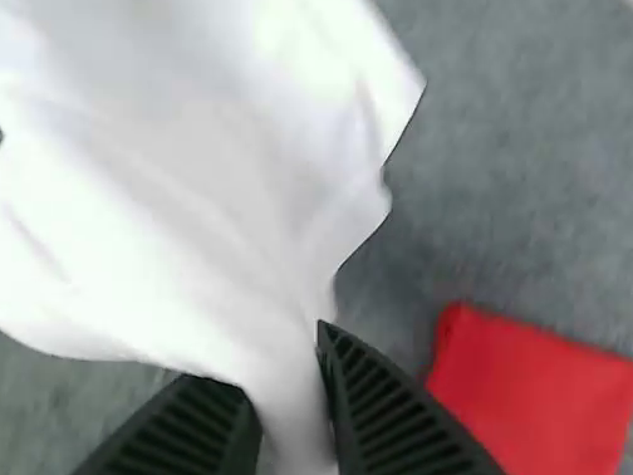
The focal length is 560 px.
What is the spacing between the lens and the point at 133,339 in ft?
0.391

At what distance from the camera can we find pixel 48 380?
0.288m

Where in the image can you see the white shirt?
(170, 153)

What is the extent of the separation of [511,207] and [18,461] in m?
0.309

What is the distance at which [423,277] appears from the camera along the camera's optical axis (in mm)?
342

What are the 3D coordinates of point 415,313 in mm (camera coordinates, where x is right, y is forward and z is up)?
(59, 338, -46)

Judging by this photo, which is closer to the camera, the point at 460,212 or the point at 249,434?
the point at 249,434

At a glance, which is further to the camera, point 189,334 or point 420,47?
point 420,47

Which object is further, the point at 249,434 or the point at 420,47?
the point at 420,47

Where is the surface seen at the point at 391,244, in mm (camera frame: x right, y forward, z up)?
(45, 338, -4)

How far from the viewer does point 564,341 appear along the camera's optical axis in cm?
34.6

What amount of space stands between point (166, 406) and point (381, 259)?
244 millimetres

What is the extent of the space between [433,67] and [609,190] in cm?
15.0

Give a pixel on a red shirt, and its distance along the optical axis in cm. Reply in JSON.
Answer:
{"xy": [528, 424], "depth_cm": 32.6}

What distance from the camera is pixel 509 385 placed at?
1.061 feet

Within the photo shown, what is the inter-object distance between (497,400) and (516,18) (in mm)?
247

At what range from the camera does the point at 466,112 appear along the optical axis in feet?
1.175

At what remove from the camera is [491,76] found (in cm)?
36.5

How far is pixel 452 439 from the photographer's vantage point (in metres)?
0.091
